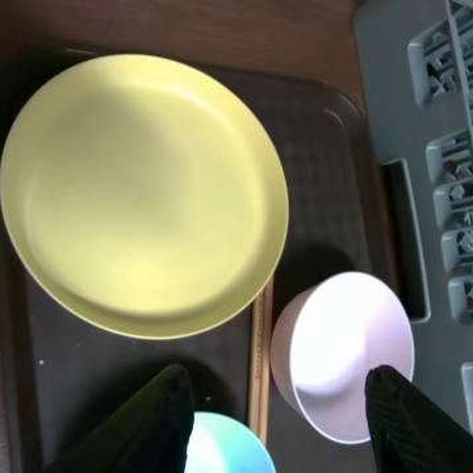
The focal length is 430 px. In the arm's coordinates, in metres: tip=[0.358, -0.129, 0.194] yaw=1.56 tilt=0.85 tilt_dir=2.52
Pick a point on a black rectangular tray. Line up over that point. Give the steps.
Black rectangular tray: at (78, 367)
Going straight down, the gripper lands at: (95, 348)
Error right in the picture ≈ -0.009 m
Error up in the picture ≈ -0.010 m
Picture right, in the arm's axes = (cos(yaw), sin(yaw)) = (cos(1.56), sin(1.56)) = (0.011, 1.000)
Picture up, in the arm's axes = (-sin(yaw), cos(yaw)) = (-1.000, 0.011)
Move = error right × picture right + error up × picture up = -0.009 × (0.011, 1.000) + (-0.010) × (-1.000, 0.011) = (0.010, -0.009) m
Target = tip + move = (0.358, -0.129) + (0.010, -0.009) = (0.368, -0.138) m
Distance to move = √(0.010² + (-0.009)²) = 0.013 m
Lined up before moving (within 0.02 m)? 0.013 < 0.02, so yes
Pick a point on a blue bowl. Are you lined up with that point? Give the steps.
Blue bowl: at (226, 451)
Going straight down, the gripper lands at: (95, 348)
Error right in the picture ≈ 0.082 m
Error up in the picture ≈ -0.064 m
Picture right, in the arm's axes = (cos(yaw), sin(yaw)) = (cos(1.56), sin(1.56)) = (0.011, 1.000)
Picture up, in the arm's axes = (-sin(yaw), cos(yaw)) = (-1.000, 0.011)
Move = error right × picture right + error up × picture up = 0.082 × (0.011, 1.000) + (-0.064) × (-1.000, 0.011) = (0.065, 0.081) m
Target = tip + move = (0.358, -0.129) + (0.065, 0.081) = (0.423, -0.048) m
Distance to move = √(0.065² + 0.081²) = 0.104 m
Lined up (within 0.02 m)? 0.104 ≥ 0.02, so no
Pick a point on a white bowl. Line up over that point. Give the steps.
White bowl: at (343, 329)
Going straight down, the gripper lands at: (95, 348)
Error right in the picture ≈ 0.190 m
Error up in the picture ≈ 0.013 m
Picture right, in the arm's axes = (cos(yaw), sin(yaw)) = (cos(1.56), sin(1.56)) = (0.011, 1.000)
Picture up, in the arm's axes = (-sin(yaw), cos(yaw)) = (-1.000, 0.011)
Move = error right × picture right + error up × picture up = 0.190 × (0.011, 1.000) + 0.013 × (-1.000, 0.011) = (-0.011, 0.190) m
Target = tip + move = (0.358, -0.129) + (-0.011, 0.190) = (0.347, 0.061) m
Distance to move = √((-0.011)² + 0.190²) = 0.190 m
Lined up before moving (within 0.02 m)? 0.190 ≥ 0.02, so no
